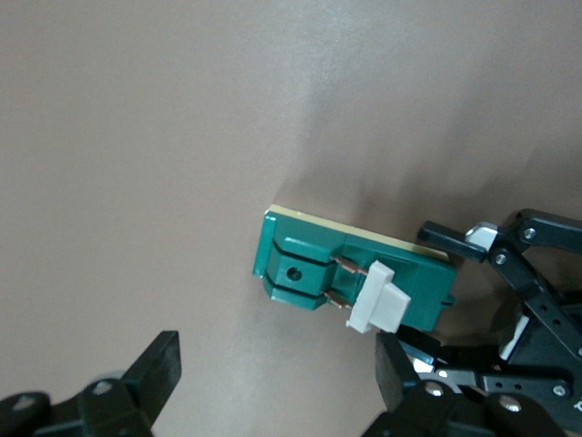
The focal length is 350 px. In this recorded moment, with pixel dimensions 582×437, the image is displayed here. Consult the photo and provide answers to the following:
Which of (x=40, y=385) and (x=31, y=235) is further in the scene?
(x=40, y=385)

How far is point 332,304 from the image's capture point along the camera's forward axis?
24.8 cm

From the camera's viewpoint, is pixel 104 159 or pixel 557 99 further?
pixel 104 159

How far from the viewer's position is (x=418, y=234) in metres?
0.203

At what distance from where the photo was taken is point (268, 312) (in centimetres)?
25.9

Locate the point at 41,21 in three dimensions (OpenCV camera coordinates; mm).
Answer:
(-167, -132, 232)

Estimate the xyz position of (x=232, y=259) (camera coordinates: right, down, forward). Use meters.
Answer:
(-0.044, 0.029, 0.253)

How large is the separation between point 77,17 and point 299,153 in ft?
0.556

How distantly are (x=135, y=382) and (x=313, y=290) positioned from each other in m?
0.106

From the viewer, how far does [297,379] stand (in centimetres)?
27.1

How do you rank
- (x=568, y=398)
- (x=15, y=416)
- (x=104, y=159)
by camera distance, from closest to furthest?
(x=15, y=416) → (x=568, y=398) → (x=104, y=159)

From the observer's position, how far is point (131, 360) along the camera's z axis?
0.296 m

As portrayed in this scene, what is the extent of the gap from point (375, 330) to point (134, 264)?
0.186 metres

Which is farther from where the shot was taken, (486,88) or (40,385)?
(40,385)

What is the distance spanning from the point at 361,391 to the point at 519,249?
6.13 inches

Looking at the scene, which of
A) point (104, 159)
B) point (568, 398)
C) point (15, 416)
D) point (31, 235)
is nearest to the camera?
point (15, 416)

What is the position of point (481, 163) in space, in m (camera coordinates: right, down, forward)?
(0.111, -0.033, 0.207)

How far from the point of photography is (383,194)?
0.222m

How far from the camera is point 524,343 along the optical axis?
18.5cm

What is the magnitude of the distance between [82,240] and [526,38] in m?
0.322

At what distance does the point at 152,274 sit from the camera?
268mm

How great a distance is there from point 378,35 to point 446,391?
182 mm

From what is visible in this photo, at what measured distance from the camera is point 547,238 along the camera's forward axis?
0.170 m
